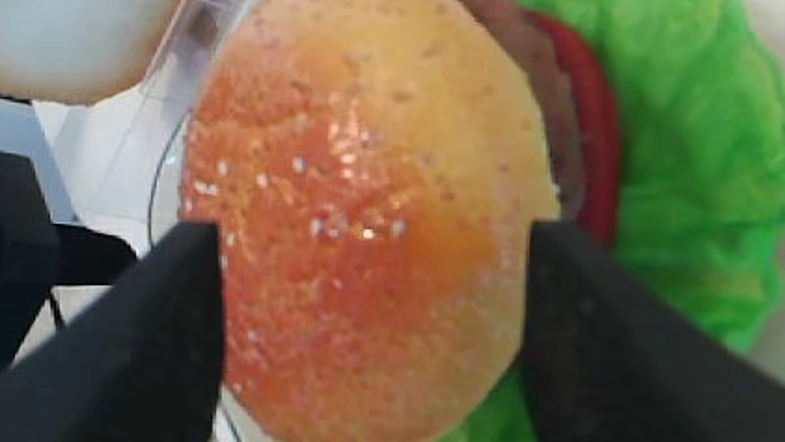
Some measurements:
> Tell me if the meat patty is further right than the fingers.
yep
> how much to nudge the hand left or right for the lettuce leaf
right 5.9 centimeters
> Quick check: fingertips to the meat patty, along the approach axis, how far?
about 7.3 centimeters
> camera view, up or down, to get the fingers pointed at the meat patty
up
